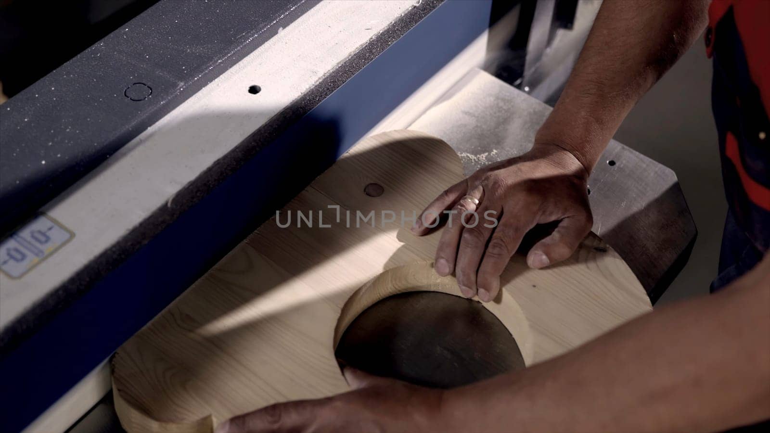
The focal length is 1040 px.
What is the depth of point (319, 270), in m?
0.978
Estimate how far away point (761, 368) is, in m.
0.719
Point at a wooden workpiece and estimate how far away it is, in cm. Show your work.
Position in the image: (332, 284)
Edges: (112, 361), (597, 238)
Span in pixels = sqrt((597 - 112)^2 + (361 - 238)^2) = 500 px
True span: about 46.0 cm
Depth = focal length * true span / span in pixels = 1040 * 46.0 / 500 = 95.7 cm
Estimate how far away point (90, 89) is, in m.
0.917
